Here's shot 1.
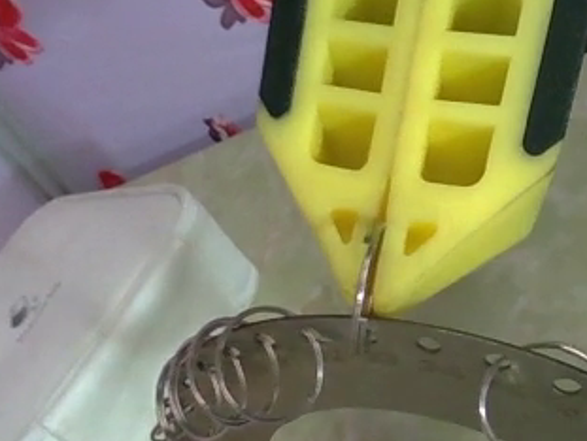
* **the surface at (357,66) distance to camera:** 132mm
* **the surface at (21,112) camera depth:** 865mm
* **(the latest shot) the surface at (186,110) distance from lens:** 836mm
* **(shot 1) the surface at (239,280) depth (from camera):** 547mm
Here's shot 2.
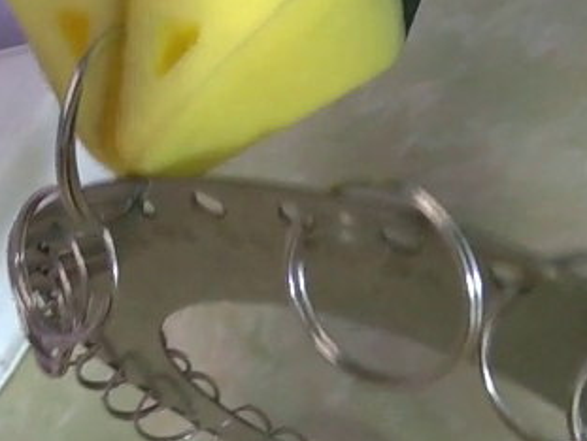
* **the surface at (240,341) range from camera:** 351mm
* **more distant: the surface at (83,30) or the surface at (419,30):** the surface at (419,30)
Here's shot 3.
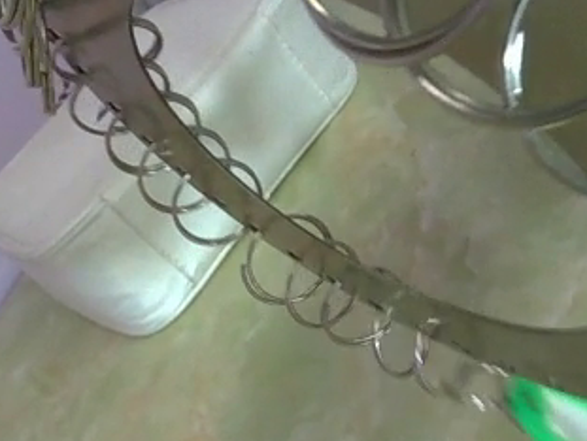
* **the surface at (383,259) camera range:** 375mm
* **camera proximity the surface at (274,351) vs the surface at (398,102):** the surface at (274,351)
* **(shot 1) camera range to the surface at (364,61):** 131mm
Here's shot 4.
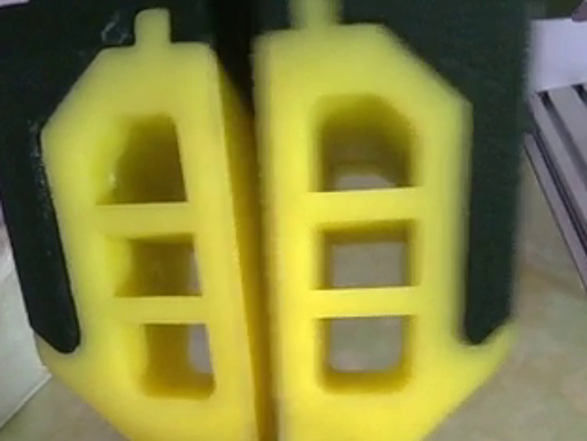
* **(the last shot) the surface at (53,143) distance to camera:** 79mm
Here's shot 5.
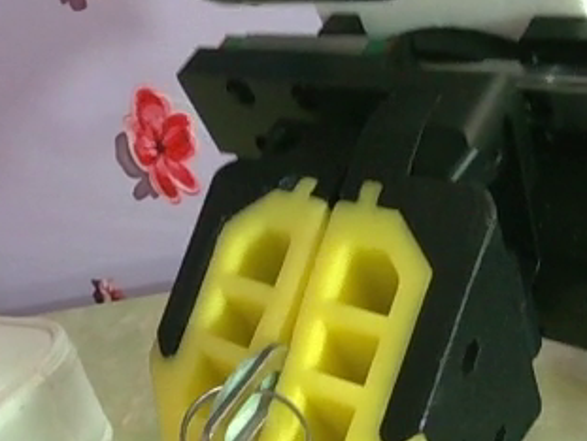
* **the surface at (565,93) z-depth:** 120mm
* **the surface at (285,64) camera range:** 143mm
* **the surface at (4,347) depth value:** 494mm
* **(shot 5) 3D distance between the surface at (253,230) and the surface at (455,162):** 35mm
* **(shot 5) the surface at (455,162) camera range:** 114mm
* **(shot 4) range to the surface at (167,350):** 93mm
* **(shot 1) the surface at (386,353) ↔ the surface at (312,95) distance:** 47mm
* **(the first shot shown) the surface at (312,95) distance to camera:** 129mm
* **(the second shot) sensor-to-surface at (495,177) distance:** 332mm
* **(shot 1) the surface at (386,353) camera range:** 133mm
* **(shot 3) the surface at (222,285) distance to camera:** 454mm
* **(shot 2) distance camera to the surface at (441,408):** 272mm
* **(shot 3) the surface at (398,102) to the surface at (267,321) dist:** 167mm
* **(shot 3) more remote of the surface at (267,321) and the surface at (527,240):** the surface at (267,321)
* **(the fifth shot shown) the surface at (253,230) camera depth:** 128mm
